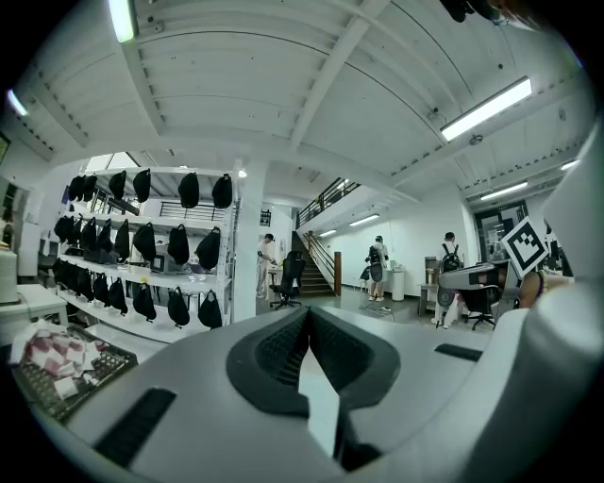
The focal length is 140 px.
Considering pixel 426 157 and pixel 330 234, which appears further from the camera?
pixel 330 234

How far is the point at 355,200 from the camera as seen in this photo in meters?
3.378

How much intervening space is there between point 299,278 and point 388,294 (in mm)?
2673

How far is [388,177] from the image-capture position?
94.42 inches

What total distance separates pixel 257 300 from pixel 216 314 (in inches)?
97.71

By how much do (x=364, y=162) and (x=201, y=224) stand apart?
244.8 cm

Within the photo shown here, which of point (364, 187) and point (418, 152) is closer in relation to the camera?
point (418, 152)

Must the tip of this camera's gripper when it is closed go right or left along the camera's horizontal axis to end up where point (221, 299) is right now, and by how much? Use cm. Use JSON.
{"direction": "left", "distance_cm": 55.6}

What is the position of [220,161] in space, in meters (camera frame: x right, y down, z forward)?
(-2.709, -2.509, 3.881)

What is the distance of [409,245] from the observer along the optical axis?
3.148 m

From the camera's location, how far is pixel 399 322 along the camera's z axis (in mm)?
2125

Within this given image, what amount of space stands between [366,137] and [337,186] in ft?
9.569

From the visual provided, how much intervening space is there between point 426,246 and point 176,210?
8.409m

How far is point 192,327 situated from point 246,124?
224.0cm

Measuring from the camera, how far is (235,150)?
157.1 cm

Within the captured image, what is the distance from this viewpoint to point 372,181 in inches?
87.83

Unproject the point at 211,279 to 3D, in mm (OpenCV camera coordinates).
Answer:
(-738, 323, 1001)

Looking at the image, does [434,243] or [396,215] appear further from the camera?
[396,215]

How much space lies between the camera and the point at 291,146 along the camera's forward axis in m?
1.672

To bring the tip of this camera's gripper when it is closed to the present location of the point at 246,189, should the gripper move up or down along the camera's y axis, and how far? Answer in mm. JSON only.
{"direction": "up", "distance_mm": 605}

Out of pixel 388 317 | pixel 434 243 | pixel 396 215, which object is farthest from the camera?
pixel 396 215

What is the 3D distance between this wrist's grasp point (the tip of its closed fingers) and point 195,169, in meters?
1.261

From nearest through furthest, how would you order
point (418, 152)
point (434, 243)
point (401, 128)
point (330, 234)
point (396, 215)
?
1. point (401, 128)
2. point (418, 152)
3. point (434, 243)
4. point (396, 215)
5. point (330, 234)

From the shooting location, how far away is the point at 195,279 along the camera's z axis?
90.1cm

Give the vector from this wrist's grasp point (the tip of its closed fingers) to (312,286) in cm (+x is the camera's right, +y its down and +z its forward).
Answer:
(23.3, 129.4, 385.3)

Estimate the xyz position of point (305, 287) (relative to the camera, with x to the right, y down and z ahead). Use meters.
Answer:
(0.024, 1.346, 3.879)

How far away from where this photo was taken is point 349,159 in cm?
208.0
